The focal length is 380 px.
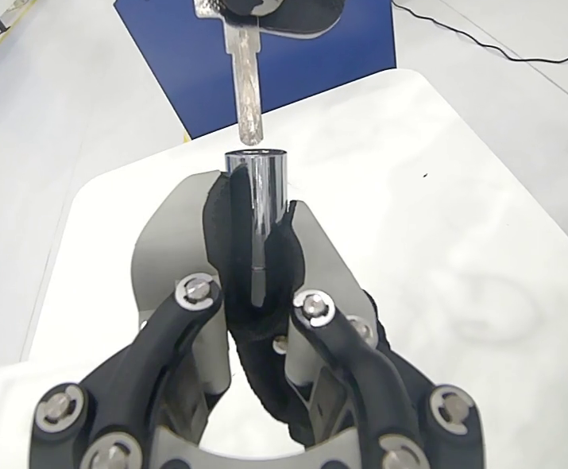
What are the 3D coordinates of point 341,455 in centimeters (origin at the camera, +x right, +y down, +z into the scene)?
(0.9, 3.7, 6.5)

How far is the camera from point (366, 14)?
58.0 centimetres

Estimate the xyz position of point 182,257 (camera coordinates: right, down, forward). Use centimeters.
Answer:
(-2.5, 0.6, 9.2)

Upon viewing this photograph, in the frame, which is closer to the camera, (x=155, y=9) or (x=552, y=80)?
(x=155, y=9)

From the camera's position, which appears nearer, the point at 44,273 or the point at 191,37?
the point at 191,37

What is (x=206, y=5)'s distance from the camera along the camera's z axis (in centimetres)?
10.3

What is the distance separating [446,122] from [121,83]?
2322 mm

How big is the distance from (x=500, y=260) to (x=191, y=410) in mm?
358

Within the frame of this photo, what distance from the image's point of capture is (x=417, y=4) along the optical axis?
1885 mm

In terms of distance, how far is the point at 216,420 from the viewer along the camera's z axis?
0.35m

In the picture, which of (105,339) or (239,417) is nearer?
(239,417)

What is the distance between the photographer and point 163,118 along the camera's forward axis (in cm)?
188.0

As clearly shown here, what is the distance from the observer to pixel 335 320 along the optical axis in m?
0.09

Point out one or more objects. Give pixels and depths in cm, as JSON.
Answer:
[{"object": "key", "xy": [249, 88], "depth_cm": 11.0}, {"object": "table", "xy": [490, 231], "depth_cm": 38.5}, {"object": "lock", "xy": [262, 186], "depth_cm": 11.0}]

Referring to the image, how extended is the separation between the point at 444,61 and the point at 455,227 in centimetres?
145.0

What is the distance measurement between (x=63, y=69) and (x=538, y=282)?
3.34 meters

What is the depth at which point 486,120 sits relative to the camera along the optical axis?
1.31 m

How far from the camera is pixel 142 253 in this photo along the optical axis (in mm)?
94
